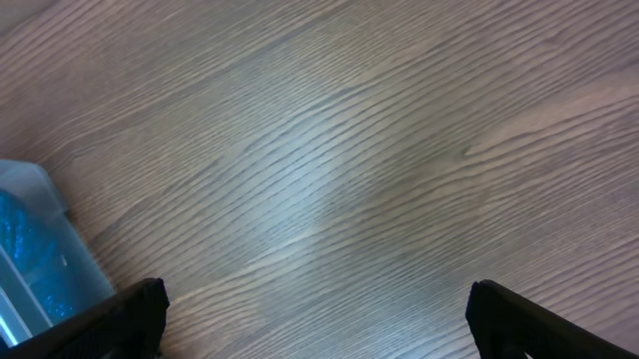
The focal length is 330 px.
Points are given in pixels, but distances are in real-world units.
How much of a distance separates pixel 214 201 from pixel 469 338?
0.32 m

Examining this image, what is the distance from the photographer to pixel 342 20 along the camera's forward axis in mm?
356

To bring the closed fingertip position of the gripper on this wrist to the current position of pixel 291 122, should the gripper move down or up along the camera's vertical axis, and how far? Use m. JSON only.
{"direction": "up", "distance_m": 0.097}

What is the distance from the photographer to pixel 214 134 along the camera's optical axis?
36.8cm

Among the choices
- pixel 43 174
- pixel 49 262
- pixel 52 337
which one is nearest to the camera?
pixel 52 337

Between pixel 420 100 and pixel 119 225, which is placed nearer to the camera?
pixel 420 100

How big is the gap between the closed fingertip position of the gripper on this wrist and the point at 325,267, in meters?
0.28

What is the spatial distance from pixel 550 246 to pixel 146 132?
18.42 inches

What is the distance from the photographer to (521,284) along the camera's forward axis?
348mm

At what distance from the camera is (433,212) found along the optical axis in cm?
35.3

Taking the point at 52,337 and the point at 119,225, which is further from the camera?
the point at 119,225

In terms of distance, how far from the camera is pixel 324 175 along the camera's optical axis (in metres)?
0.36

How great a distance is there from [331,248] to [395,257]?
0.233ft

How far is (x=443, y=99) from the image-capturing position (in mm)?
350

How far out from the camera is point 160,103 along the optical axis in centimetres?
37.1

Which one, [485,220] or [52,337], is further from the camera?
[485,220]

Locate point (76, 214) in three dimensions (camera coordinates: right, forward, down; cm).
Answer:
(-28.5, 38.1, 4.4)

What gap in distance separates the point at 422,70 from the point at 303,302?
28.9 cm

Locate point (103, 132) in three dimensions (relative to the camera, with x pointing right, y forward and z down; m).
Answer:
(-0.250, 0.376, -0.054)

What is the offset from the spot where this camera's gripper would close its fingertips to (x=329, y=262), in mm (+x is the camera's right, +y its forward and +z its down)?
(15, 267, 60)

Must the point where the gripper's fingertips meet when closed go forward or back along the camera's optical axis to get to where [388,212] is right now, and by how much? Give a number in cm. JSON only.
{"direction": "forward", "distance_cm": 26.1}

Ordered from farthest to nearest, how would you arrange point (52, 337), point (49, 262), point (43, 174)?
point (43, 174) > point (49, 262) > point (52, 337)

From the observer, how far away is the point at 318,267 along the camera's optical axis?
0.36 meters

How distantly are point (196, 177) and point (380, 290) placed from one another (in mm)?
244

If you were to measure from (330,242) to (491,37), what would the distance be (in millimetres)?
283

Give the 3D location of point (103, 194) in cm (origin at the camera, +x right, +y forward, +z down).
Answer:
(-25.1, 37.8, 2.0)

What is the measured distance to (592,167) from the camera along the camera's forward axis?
342mm
